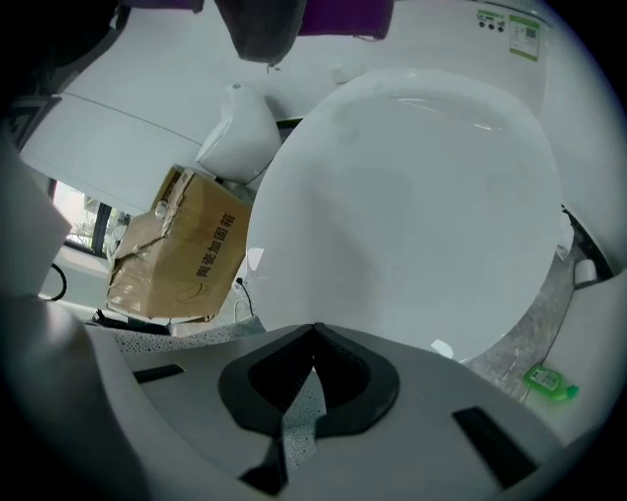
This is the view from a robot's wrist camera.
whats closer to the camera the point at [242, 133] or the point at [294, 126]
The point at [242, 133]

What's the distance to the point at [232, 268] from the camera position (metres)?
0.753 meters

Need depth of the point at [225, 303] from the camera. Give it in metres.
0.783 meters

